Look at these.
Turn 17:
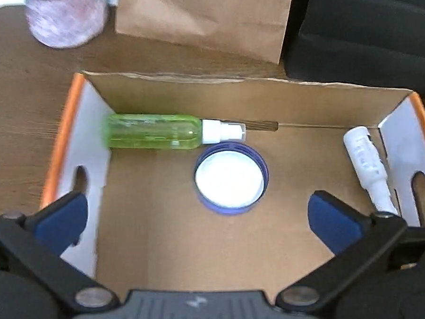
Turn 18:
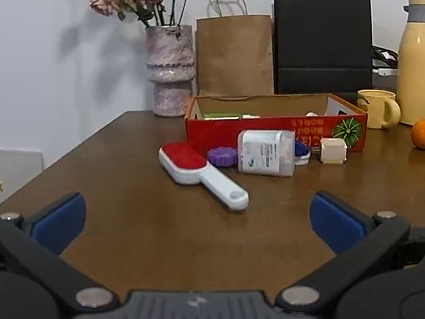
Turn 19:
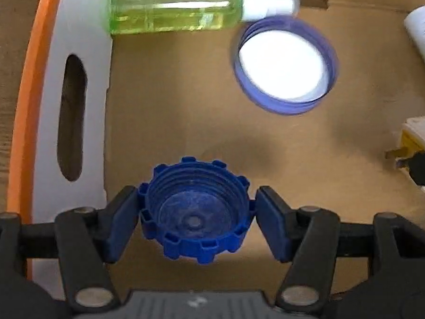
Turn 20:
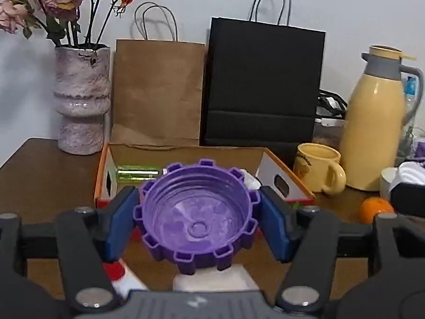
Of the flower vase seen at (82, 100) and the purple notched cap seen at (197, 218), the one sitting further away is the flower vase.
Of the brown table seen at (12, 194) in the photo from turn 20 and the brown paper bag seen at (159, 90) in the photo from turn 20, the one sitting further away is the brown paper bag.
